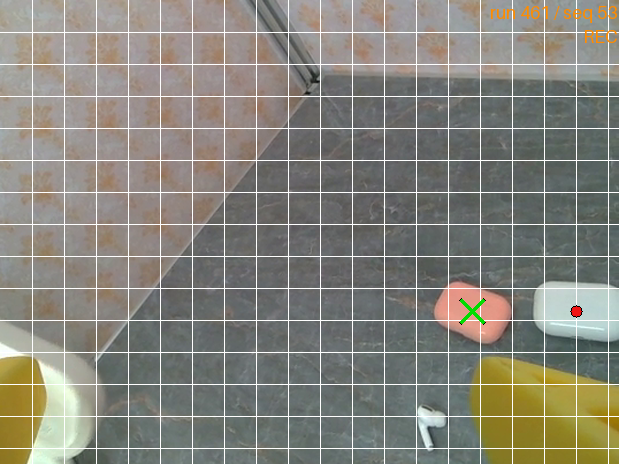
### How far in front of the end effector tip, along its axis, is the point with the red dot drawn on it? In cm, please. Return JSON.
{"answer_cm": 20.3}

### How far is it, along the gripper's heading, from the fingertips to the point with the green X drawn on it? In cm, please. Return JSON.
{"answer_cm": 23.9}

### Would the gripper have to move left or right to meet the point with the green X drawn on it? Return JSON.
{"answer": "right"}

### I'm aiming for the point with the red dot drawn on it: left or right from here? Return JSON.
{"answer": "right"}

